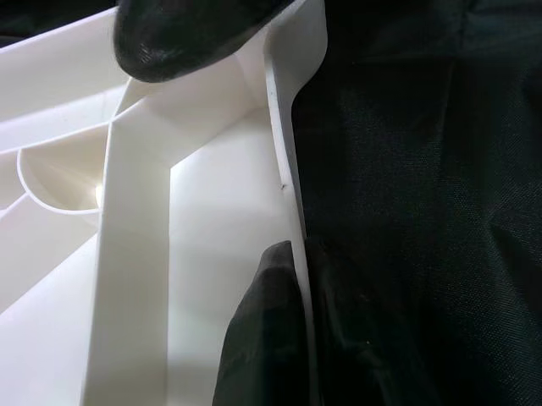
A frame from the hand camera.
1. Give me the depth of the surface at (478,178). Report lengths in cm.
10.8
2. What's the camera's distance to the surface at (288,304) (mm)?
66
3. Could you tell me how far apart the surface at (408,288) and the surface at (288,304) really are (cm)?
5.5
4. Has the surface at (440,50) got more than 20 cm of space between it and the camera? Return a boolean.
false
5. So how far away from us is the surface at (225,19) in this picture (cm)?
6.7
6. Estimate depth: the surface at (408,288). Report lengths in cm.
10.4
